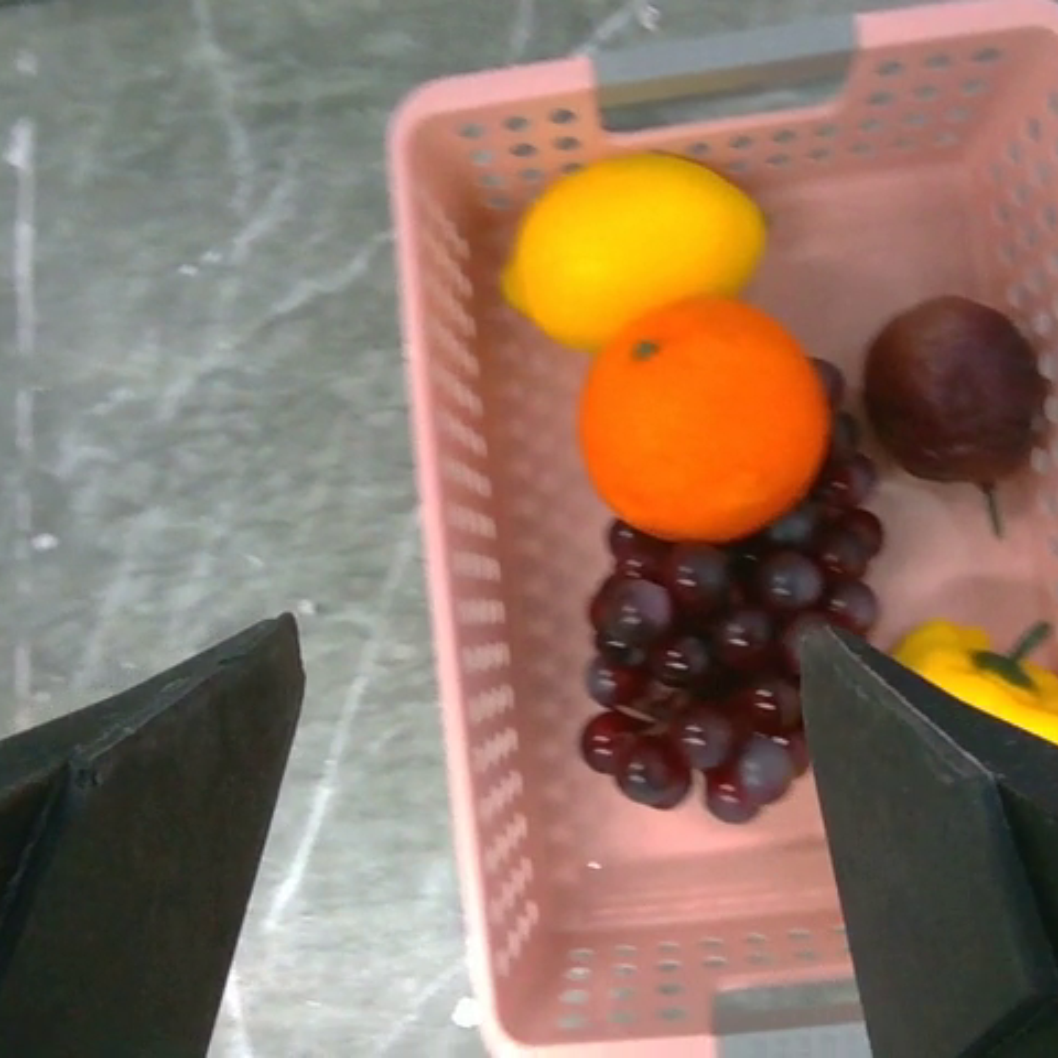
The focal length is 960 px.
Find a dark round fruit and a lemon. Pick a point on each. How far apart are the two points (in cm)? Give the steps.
Dark round fruit: at (957, 389), depth: about 29.9 cm
Lemon: at (633, 241), depth: about 30.7 cm
Difference in the image plane: about 11.2 cm
Depth difference = 30.7 - 29.9 = 0.8 cm
Straight-line distance = sqrt(difference in the image plane^2 + depth difference^2) = sqrt(11.2^2 + 0.8^2) = 11.2 cm
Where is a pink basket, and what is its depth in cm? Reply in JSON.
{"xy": [441, 530], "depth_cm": 27.9}
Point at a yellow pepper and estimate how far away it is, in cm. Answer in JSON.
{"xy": [1003, 682], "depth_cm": 29.6}
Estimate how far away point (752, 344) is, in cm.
27.9
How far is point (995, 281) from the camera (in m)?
0.345
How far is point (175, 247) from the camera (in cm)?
38.3
